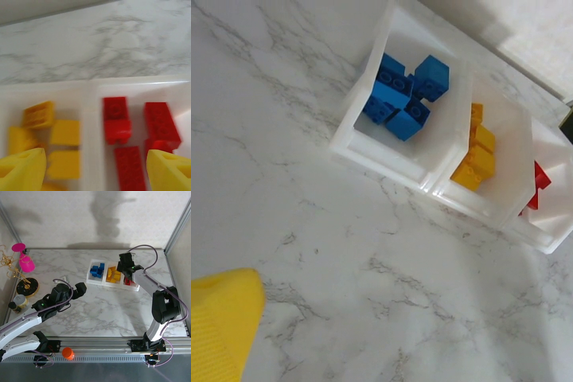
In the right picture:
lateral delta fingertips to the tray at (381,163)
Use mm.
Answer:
40 millimeters to the left
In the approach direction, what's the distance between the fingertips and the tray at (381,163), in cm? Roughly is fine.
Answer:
22 centimeters
